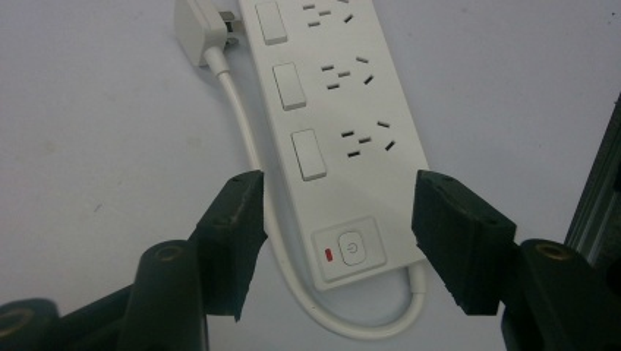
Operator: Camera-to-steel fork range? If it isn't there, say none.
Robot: none
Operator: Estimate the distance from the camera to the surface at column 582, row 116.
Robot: I'd estimate 240 millimetres.
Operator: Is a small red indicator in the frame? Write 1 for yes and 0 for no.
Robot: 1
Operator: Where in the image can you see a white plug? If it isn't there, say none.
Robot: column 198, row 24
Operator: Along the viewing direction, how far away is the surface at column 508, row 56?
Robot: Approximately 242 millimetres.
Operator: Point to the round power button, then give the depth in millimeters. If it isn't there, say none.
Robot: column 352, row 246, 178 millimetres
